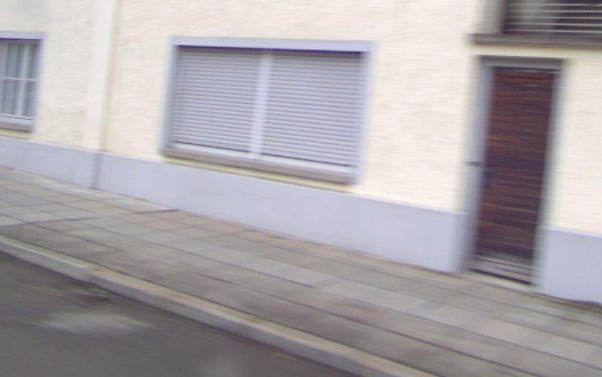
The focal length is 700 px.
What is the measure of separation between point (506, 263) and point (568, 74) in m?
2.05

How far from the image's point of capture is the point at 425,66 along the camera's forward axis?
7734 millimetres

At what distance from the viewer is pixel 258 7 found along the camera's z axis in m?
9.23

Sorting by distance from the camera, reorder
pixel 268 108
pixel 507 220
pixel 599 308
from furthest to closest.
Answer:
1. pixel 268 108
2. pixel 507 220
3. pixel 599 308

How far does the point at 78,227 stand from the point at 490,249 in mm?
4782

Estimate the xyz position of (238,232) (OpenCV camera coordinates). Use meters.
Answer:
(-0.77, 0.53, 8.99)

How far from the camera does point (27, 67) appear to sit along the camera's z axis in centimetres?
1252

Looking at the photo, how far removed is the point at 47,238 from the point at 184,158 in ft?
8.30

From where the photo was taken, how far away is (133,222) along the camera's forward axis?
9.07 m

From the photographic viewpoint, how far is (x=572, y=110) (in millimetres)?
6797

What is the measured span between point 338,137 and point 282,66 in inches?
51.3

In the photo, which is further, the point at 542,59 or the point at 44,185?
the point at 44,185

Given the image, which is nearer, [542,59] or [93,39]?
[542,59]

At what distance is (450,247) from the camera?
749cm

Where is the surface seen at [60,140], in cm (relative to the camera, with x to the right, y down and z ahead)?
(-387, -76, 1173)

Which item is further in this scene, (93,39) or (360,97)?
(93,39)

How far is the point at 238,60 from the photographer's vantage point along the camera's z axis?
9597mm

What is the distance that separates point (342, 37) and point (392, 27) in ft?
2.25

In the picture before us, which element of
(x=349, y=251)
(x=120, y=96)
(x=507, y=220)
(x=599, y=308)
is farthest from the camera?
(x=120, y=96)

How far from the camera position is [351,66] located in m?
8.51

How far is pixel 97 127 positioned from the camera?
11.1 metres

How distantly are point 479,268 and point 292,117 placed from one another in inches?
120

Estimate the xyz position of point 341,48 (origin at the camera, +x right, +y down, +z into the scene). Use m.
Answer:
(0.50, -1.64, 8.41)
